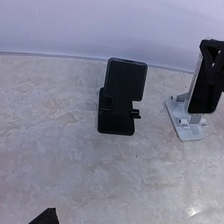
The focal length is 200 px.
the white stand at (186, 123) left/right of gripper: right
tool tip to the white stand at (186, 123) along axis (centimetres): 30.6
